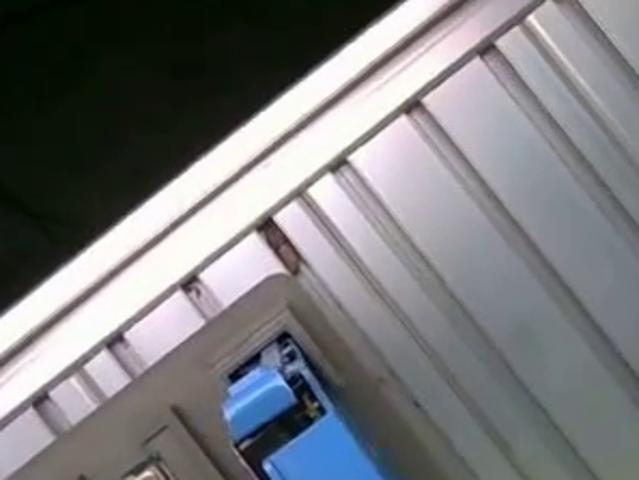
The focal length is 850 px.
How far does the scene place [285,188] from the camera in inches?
14.09

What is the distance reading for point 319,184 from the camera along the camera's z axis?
0.359 metres

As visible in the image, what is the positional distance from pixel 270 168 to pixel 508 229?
0.341ft

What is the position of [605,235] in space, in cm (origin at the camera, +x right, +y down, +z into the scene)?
(12.0, -0.2, 36.5)

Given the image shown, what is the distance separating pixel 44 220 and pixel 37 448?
0.873m

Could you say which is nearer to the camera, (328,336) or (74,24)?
(328,336)

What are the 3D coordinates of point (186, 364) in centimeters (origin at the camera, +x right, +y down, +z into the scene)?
(-5.5, 5.1, 34.8)

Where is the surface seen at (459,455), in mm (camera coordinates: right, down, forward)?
(58, 90, 361)

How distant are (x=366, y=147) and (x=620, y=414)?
15.4 centimetres

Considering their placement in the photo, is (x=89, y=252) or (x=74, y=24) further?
(x=74, y=24)

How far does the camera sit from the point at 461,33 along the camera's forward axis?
1.188ft

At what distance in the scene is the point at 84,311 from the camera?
13.91 inches

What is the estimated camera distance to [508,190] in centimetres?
36.3

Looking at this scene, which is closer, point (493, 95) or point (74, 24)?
point (493, 95)

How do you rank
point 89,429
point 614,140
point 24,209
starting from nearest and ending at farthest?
1. point 89,429
2. point 614,140
3. point 24,209

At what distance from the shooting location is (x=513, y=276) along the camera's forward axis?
362 millimetres

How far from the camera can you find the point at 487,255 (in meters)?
0.362

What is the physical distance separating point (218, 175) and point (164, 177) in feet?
2.761

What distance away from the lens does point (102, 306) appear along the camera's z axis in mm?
354

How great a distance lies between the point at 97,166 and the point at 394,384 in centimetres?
89.5

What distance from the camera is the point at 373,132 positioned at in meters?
0.363

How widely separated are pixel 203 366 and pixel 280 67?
88.9cm

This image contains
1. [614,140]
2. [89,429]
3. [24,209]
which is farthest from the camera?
[24,209]
